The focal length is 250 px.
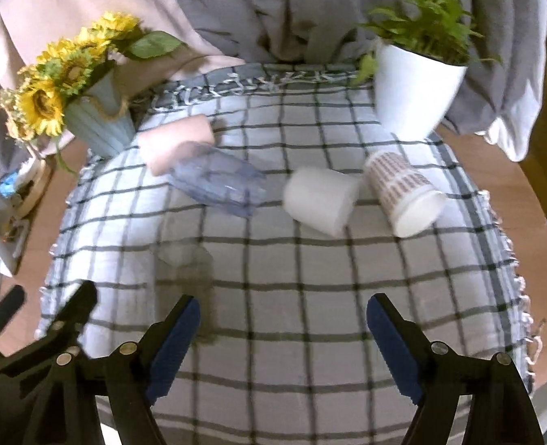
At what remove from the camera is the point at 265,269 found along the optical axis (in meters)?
0.27

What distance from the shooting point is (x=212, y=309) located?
251 millimetres

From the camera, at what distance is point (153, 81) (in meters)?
0.44

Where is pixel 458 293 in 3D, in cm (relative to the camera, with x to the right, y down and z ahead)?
(21.4, 8.1, 22.2)

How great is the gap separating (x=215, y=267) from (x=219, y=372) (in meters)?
0.12

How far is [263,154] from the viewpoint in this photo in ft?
1.18

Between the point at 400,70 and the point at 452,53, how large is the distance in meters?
0.10

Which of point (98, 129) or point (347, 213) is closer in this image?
point (347, 213)

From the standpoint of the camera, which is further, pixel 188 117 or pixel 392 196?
pixel 188 117

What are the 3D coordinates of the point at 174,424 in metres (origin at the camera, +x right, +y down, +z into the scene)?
(-0.109, 0.214, 0.187)

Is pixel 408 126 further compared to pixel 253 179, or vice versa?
pixel 408 126

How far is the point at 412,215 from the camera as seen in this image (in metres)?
0.23

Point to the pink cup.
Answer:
[178, 142]

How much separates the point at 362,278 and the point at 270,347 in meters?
0.12

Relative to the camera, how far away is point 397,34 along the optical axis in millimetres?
221

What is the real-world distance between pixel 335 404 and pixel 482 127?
19.70 inches

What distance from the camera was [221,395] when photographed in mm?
203

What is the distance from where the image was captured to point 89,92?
0.906ft
